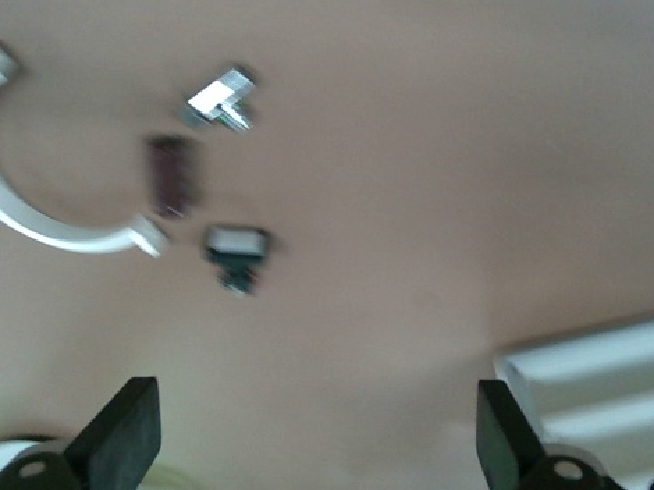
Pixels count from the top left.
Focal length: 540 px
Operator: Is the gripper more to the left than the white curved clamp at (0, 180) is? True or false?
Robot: False
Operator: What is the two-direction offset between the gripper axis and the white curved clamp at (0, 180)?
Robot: Left by 27.7 cm; up by 5.8 cm
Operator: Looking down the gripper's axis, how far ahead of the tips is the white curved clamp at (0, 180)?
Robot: ~27.7 cm
